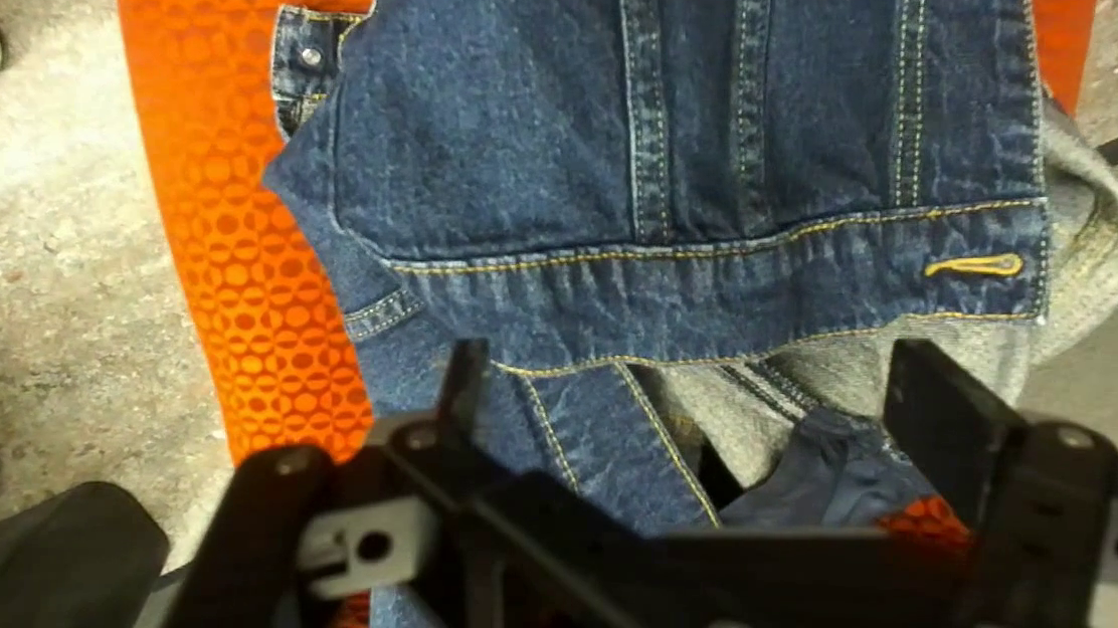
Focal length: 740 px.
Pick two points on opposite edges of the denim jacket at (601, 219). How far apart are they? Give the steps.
Physical size ≈ 25.3 cm
Edge pixels: (297, 219), (1045, 219)
Apparent size = 1045 - 297 = 748 px
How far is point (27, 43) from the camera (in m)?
0.914
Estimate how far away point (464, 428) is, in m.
0.126
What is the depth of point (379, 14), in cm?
23.4
